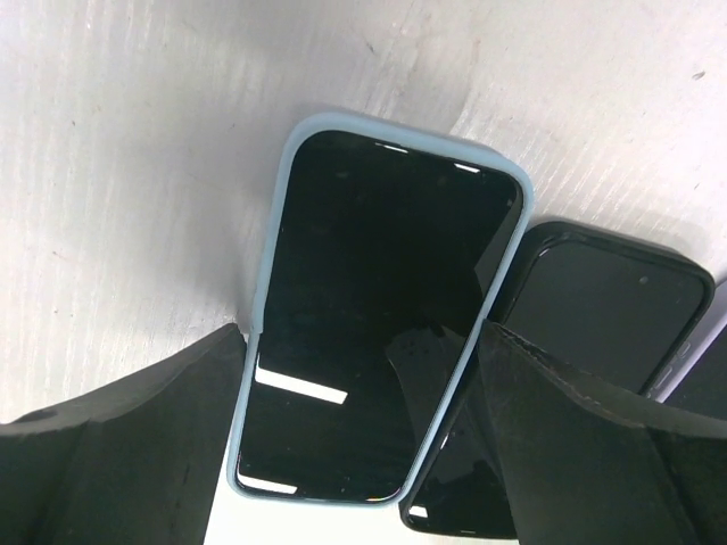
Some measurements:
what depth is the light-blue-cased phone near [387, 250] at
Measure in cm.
~13.7 cm.
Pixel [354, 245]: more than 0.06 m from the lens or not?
Yes.
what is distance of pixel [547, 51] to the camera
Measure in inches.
~4.9 in.
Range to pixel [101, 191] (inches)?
~5.1 in.
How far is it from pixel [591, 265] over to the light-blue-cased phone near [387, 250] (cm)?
~7.1 cm.
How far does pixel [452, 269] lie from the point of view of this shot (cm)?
~14.2 cm.
